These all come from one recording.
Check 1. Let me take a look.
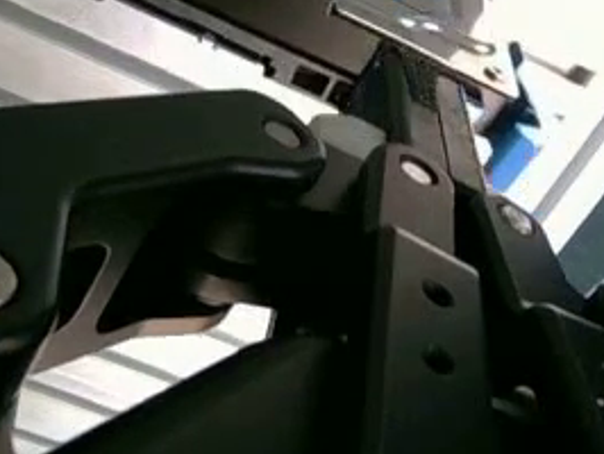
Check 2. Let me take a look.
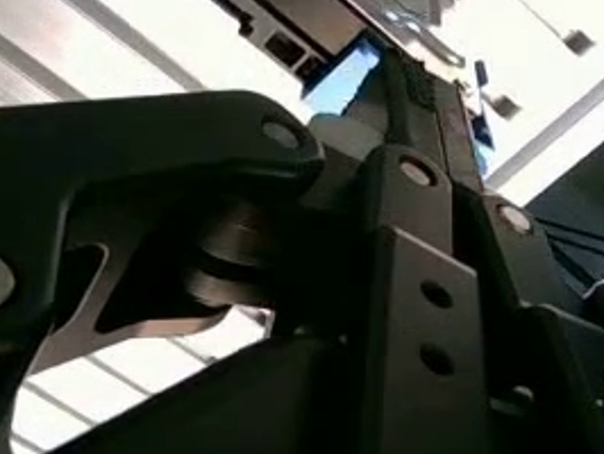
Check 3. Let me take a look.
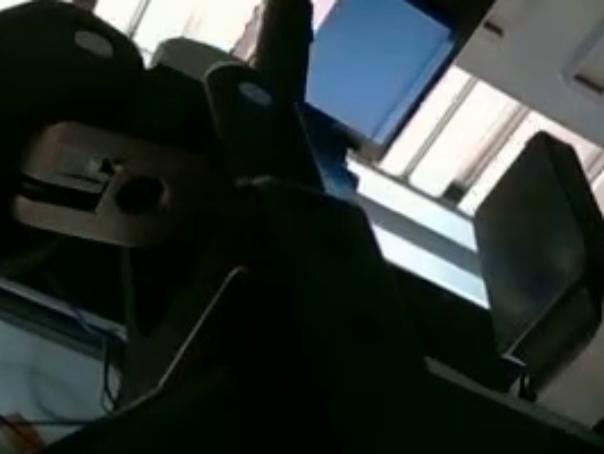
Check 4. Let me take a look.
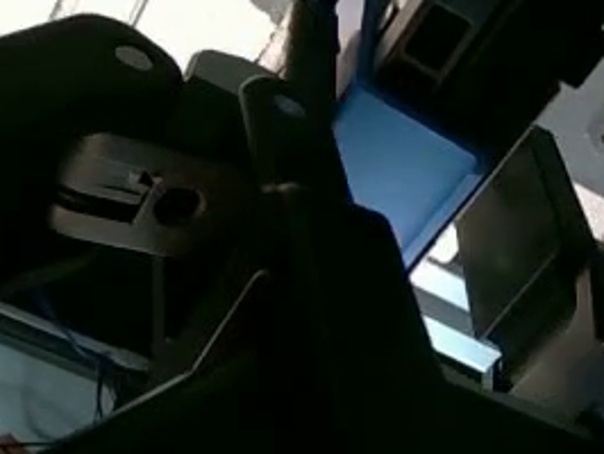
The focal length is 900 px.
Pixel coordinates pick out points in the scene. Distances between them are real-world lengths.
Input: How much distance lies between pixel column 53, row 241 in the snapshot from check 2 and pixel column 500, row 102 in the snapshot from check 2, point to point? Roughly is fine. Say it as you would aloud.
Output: thirty-one centimetres
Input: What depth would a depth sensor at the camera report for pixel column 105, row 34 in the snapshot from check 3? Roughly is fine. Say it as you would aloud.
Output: eleven centimetres
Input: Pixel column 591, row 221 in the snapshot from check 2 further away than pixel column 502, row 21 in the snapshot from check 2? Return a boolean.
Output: true
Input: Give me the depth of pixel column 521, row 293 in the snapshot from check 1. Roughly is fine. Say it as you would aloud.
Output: ten centimetres
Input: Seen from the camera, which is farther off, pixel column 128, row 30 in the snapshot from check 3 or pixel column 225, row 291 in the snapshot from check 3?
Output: pixel column 128, row 30 in the snapshot from check 3
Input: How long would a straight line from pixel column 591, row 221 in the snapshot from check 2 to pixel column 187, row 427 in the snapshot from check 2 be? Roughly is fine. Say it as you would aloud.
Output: one hundred thirty-three centimetres
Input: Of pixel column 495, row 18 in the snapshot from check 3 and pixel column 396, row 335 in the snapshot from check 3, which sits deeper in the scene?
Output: pixel column 495, row 18 in the snapshot from check 3
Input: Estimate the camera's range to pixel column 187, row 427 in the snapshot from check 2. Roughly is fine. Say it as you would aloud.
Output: seven centimetres
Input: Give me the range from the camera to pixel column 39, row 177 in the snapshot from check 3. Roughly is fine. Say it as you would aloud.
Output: ten centimetres
